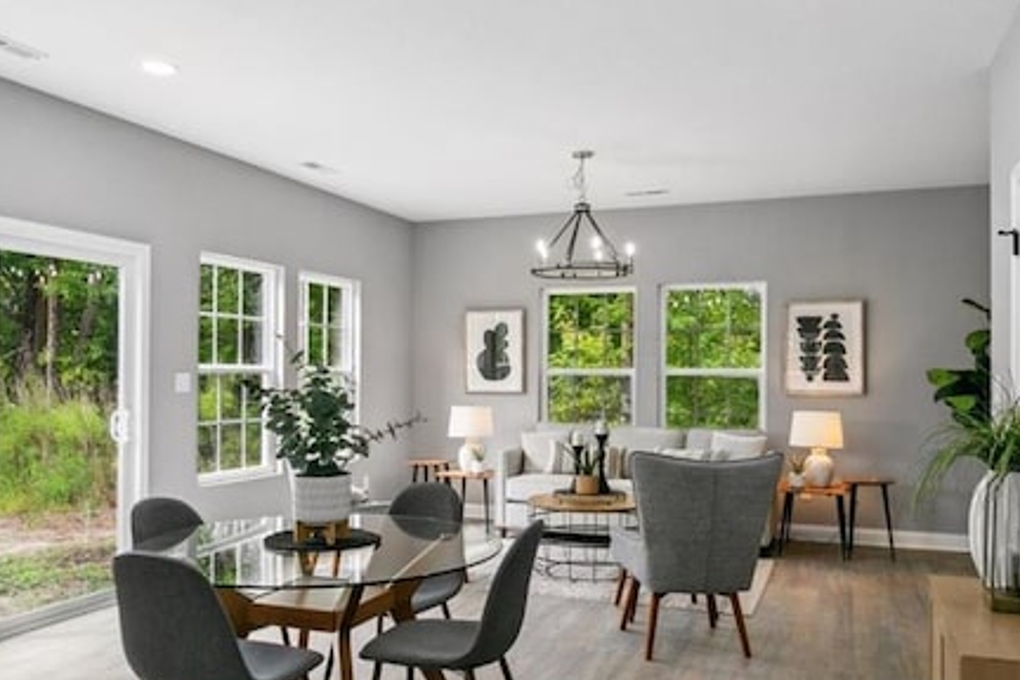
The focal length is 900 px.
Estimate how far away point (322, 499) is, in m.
2.992
